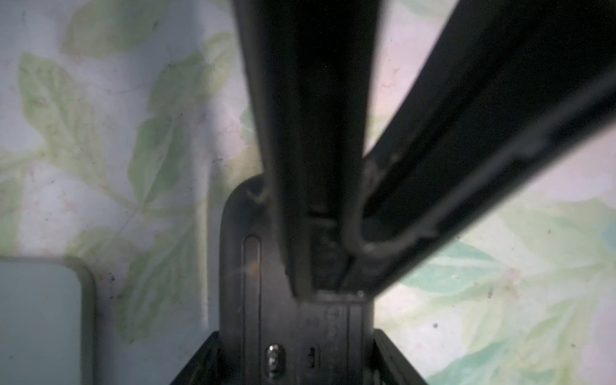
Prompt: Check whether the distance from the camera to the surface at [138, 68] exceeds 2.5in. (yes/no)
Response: yes

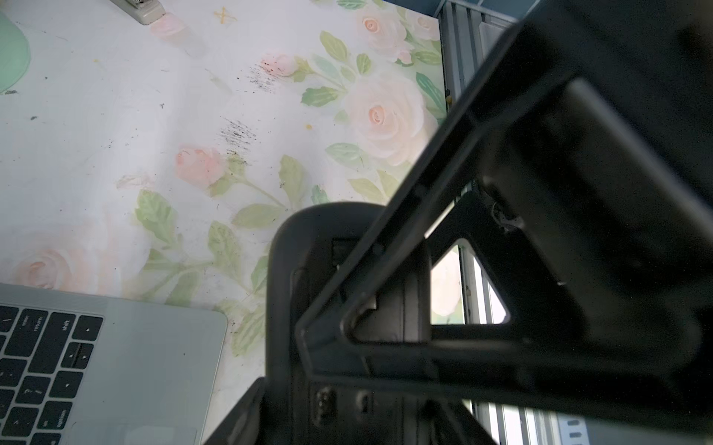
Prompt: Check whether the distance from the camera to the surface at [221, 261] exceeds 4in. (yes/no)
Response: yes

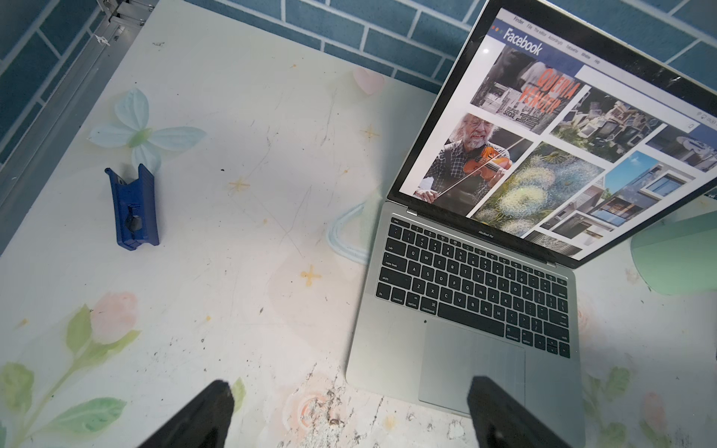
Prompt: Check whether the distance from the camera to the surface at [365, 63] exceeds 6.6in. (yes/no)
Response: yes

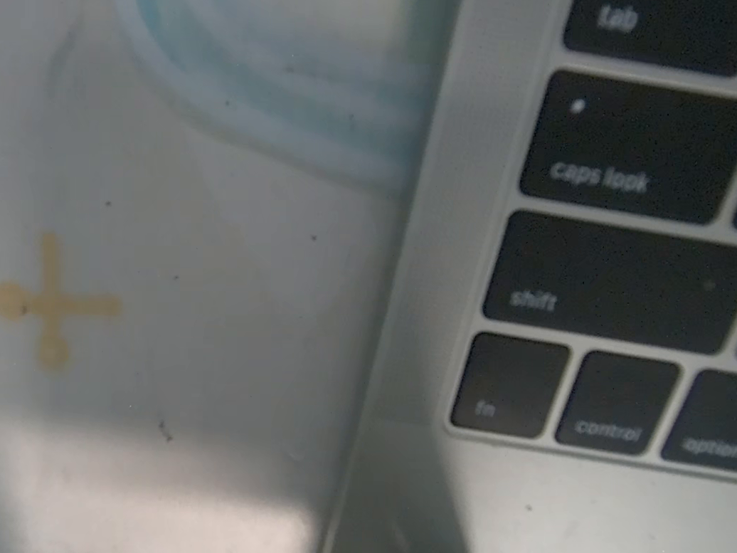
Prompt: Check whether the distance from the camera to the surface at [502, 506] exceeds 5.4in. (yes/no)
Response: no

